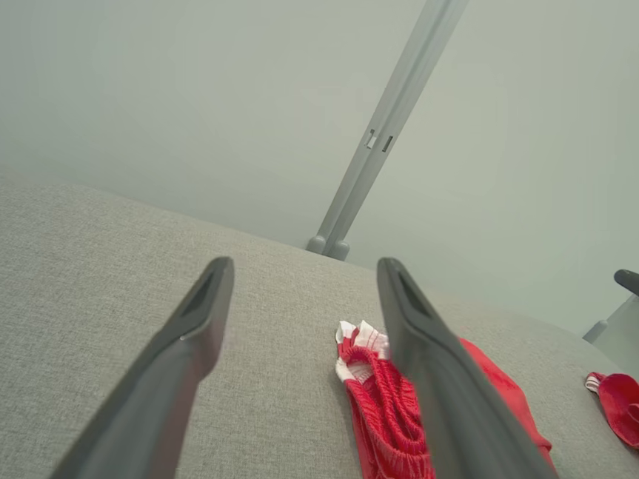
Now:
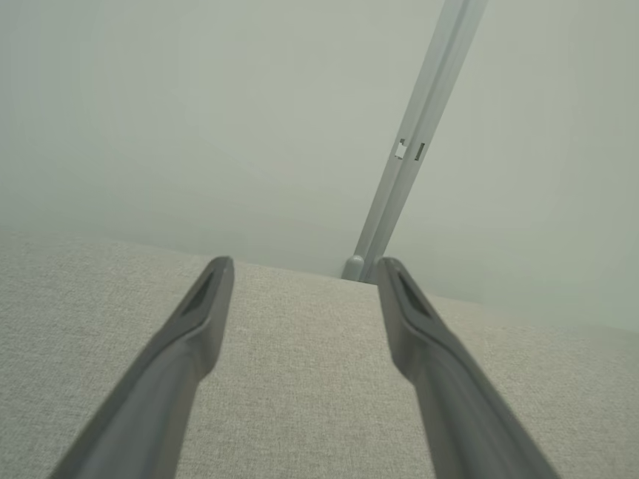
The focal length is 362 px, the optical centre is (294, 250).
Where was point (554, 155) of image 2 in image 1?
[508, 161]
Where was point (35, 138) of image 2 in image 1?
[14, 85]
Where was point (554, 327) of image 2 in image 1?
[483, 309]
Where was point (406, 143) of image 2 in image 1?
[376, 134]
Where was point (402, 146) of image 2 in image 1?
[372, 137]
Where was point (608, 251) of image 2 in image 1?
[547, 255]
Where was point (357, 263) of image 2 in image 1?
[320, 242]
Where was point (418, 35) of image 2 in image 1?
[397, 34]
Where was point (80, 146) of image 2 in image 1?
[60, 99]
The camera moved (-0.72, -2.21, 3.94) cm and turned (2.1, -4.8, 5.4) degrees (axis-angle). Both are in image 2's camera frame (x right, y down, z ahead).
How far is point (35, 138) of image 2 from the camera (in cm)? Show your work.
Same point in image 1: (14, 85)
Lens distortion: too large to triangulate
Depth by eye ≈ 56.4 cm
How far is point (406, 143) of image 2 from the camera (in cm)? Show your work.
Same point in image 1: (376, 134)
Lens distortion: small
Corrected for the turn = (376, 134) rotated by (-2.1, 4.8, -5.4) degrees = (396, 137)
Disparity in x = 396 - 406 = -10 px
Pixels from centre = 396 - 294 = 102 px
Depth = (focal length × move right - pixels from centre × move ahead) / disparity = (362 × (-0.72) - 102 × 3.94) / (-10) = (-260.64 - 401.88) / (-10) = -662.52 / (-10) = 66.3 cm
